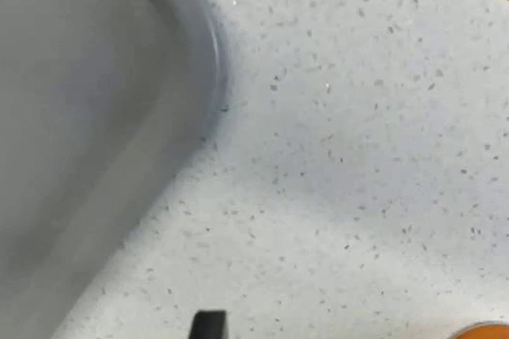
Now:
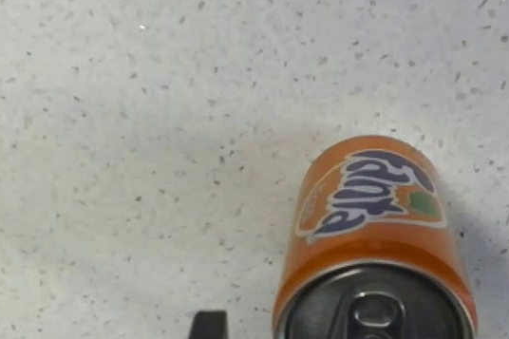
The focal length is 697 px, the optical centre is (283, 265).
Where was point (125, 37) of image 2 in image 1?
[318, 280]
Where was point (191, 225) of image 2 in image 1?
out of view
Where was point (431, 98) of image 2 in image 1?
out of view
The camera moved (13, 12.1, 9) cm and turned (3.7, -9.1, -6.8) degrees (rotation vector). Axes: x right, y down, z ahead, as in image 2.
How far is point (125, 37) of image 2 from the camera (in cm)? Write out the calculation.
Same point in image 1: (318, 280)
Lens distortion: small
Corrected for the turn = (318, 280) rotated by (-3.7, 9.1, 6.8) degrees = (426, 337)
Disparity in x = 426 − 125 = 301 px
Pixels from centre = 426 − 283 = 143 px
Depth = (focal length × move right − pixels from centre × move ahead) ÷ disparity = (697 × 13 − 143 × 9) ÷ 301 = (9061 − 1287) ÷ 301 = 7774 ÷ 301 = 25.8 cm
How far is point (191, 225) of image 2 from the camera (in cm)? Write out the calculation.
Same point in image 1: out of view, so can't triangulate
Estimated depth ≈ 29.1 cm
